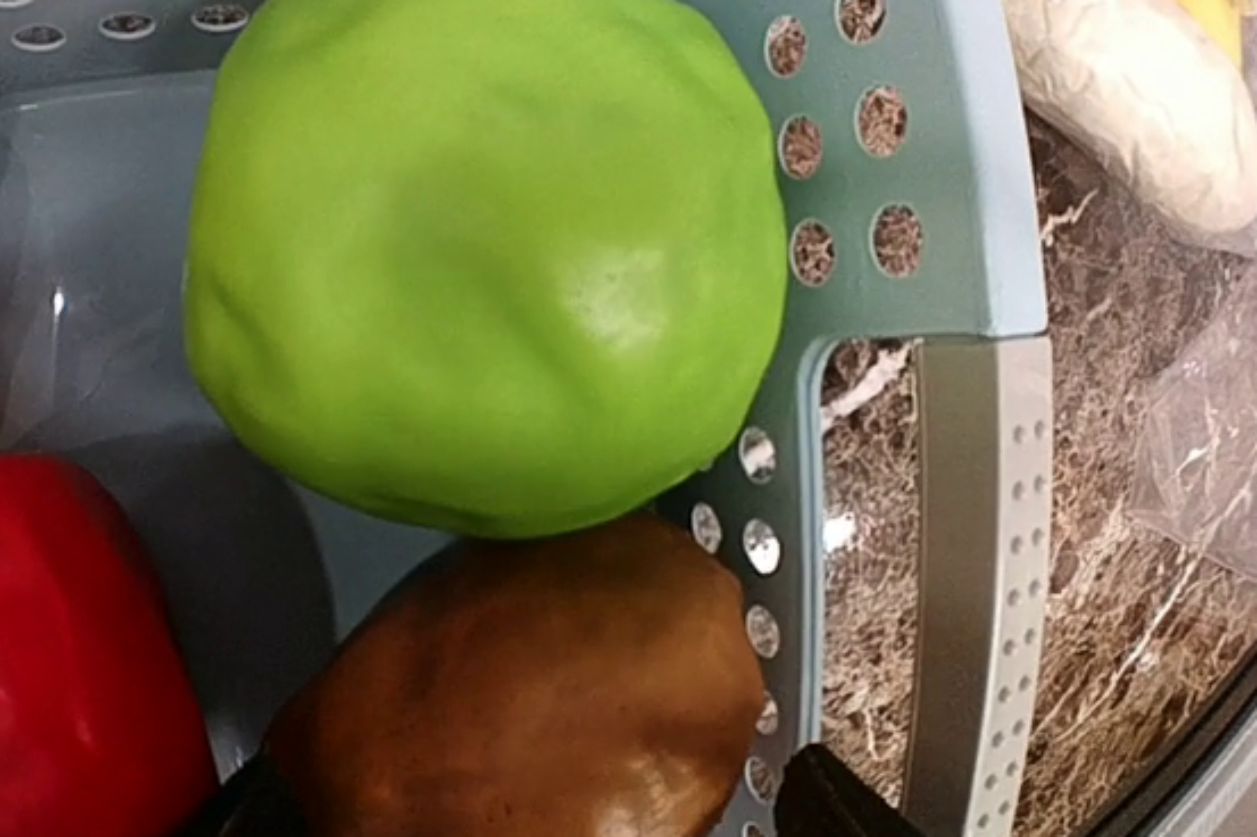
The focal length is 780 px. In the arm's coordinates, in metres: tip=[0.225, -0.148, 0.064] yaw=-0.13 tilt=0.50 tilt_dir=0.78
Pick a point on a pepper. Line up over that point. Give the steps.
Pepper: pixel (12, 742)
Going straight down, the gripper lands at: (539, 796)
Gap right in the image ≈ -0.061 m
Gap up in the image ≈ 0.019 m
Image right, in the arm's axes = (cos(yaw), sin(yaw)) = (cos(-0.13), sin(-0.13)) = (0.992, -0.130)
Image up, in the arm's axes = (-sin(yaw), cos(yaw)) = (0.130, 0.992)
Move = gap right · image right + gap up · image up = -0.061 · (0.992, -0.130) + 0.019 · (0.130, 0.992) = (-0.058, 0.027) m
Goal = tip + move = (0.225, -0.148) + (-0.058, 0.027) = (0.167, -0.121) m
Distance to move = √((-0.058)² + 0.027²) = 0.064 m
Lined up already (within 0.02 m)? 0.064 ≥ 0.02, so no
